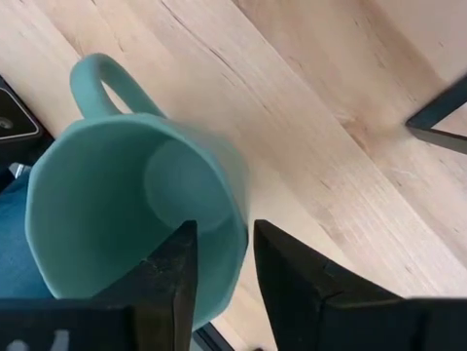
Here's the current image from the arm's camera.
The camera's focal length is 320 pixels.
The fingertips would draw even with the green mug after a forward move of 0.08 m.
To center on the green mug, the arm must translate left.
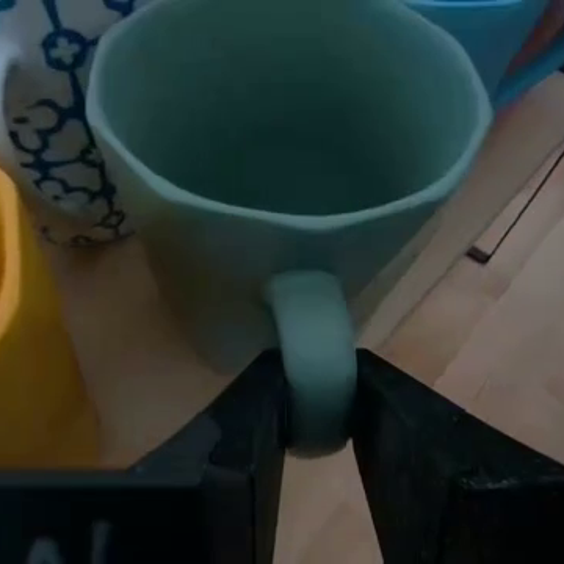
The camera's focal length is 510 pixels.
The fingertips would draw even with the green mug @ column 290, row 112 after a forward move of 0.06 m.
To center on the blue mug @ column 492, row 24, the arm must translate right.
